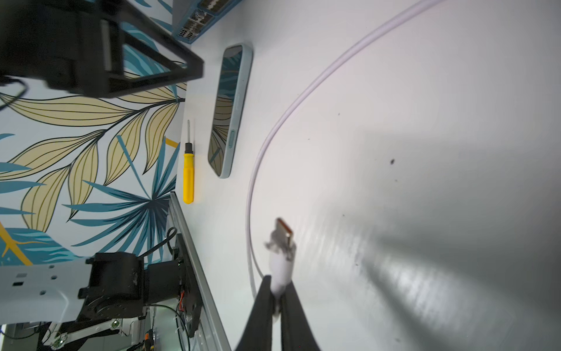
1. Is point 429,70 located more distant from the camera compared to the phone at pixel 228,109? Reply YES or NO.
NO.
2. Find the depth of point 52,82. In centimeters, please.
12.0 cm.
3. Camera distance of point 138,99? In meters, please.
0.520 m.
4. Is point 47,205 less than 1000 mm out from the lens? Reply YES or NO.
YES.
